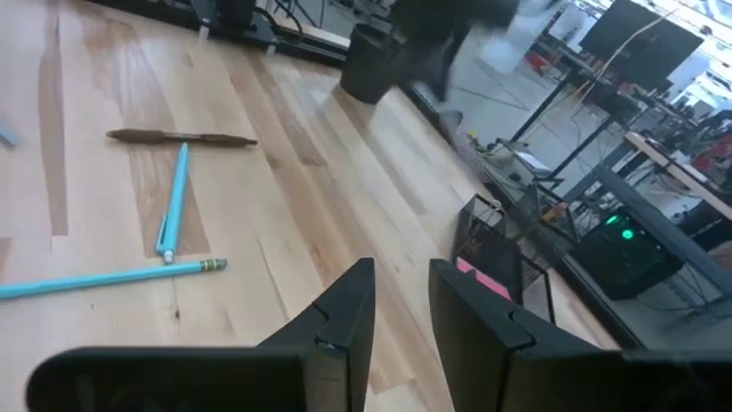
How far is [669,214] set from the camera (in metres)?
2.658

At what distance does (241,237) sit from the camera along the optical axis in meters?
0.325

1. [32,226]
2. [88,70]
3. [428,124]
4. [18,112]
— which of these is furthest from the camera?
[428,124]

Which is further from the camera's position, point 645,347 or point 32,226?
point 645,347

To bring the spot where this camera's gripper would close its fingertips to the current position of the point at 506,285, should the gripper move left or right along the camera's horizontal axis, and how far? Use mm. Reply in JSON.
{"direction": "right", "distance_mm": 160}

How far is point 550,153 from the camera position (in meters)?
3.276

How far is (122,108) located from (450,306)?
1.318ft

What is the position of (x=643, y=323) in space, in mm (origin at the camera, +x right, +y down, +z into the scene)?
(1813, 757, 2417)

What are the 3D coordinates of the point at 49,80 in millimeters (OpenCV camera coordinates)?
(-297, -119, 344)

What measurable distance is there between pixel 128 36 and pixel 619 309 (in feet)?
9.496

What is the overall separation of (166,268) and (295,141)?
0.812 ft

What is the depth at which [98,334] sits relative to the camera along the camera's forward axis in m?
0.222

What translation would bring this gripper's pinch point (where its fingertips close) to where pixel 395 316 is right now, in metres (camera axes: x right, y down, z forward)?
(0.015, 0.083, 0.239)

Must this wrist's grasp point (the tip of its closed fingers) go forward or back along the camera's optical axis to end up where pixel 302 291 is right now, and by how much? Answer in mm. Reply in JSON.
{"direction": "forward", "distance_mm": 208}

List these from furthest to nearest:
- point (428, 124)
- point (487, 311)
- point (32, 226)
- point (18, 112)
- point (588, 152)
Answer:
point (588, 152) → point (428, 124) → point (18, 112) → point (32, 226) → point (487, 311)

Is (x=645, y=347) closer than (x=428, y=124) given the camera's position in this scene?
Yes

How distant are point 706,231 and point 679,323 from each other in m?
0.688

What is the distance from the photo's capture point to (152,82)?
416 millimetres

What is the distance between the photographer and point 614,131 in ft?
9.485

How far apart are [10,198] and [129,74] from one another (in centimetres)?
20.8

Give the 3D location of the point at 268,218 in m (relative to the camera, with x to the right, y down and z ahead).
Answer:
(-0.095, 0.010, 0.357)

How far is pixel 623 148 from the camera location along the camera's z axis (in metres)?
2.739

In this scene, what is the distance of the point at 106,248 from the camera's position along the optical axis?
0.854 feet

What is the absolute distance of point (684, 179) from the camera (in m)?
2.310

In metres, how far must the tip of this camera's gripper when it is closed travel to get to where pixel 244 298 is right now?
0.212

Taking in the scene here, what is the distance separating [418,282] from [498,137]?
3652mm

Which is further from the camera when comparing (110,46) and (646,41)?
(646,41)
